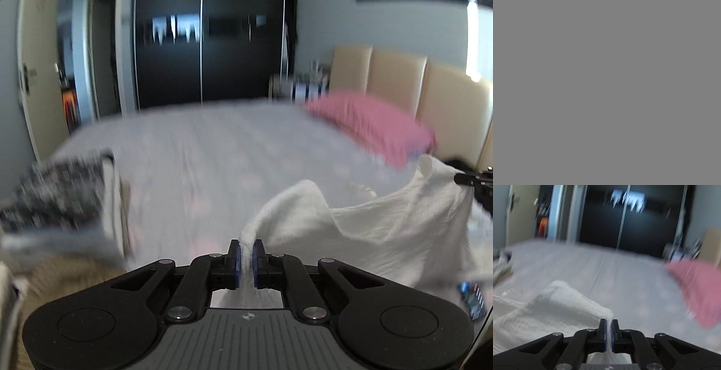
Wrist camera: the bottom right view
Point (666, 241) — depth? Answer in a sentence. The depth of point (666, 241) is 2.35 m.
Which of these two is further from the camera: point (548, 194), the dark sliding-door wardrobe at (632, 199)? Answer in a sentence. Given point (548, 194) and the dark sliding-door wardrobe at (632, 199), the farther one from the lens is point (548, 194).
Which lies at a shorter distance from the camera: the pink pillow at (708, 291) or point (692, 251)? Answer in a sentence. Between the pink pillow at (708, 291) and point (692, 251), the lens is nearest to the pink pillow at (708, 291).
